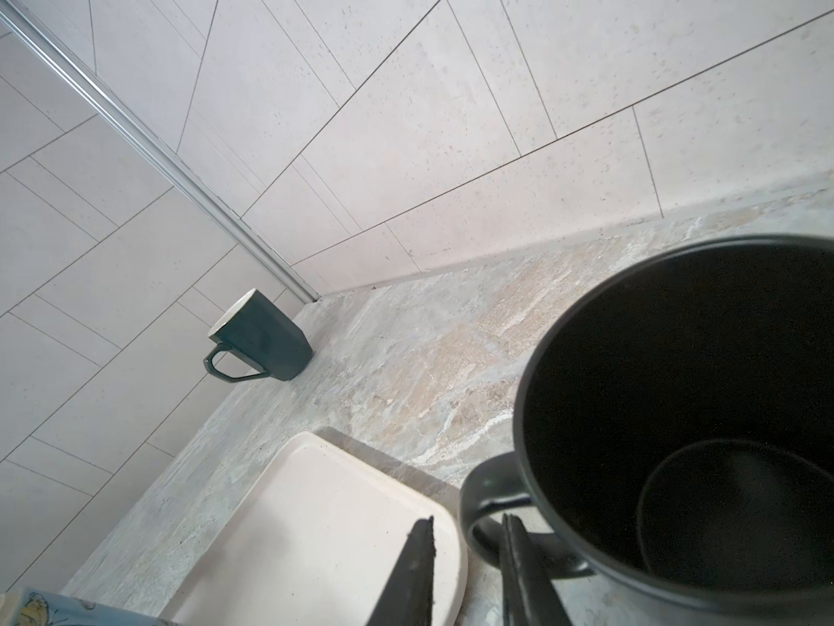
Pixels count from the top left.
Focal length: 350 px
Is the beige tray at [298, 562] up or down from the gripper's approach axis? down
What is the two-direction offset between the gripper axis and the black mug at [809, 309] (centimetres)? right by 8.5 cm / up by 5.5 cm
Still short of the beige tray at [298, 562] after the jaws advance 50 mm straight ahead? yes
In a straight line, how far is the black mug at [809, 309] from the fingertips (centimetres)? 10.3 cm
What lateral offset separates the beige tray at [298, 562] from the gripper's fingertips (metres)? left by 0.118 m
